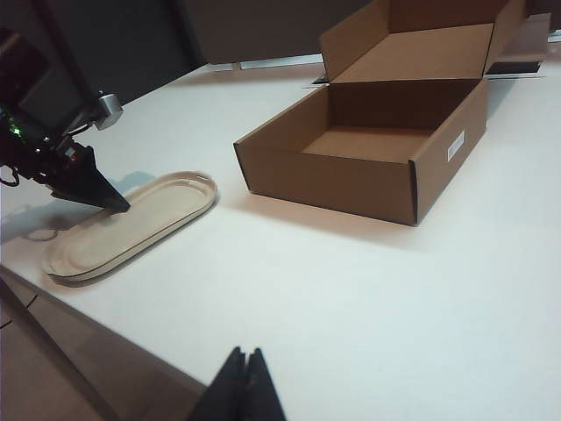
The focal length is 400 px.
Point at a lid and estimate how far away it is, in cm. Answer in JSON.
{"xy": [394, 39], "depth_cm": 59.4}
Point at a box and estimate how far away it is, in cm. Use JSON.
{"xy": [372, 145], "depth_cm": 47.8}
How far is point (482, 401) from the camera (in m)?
0.21
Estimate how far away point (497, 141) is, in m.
0.42
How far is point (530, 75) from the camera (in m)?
0.54
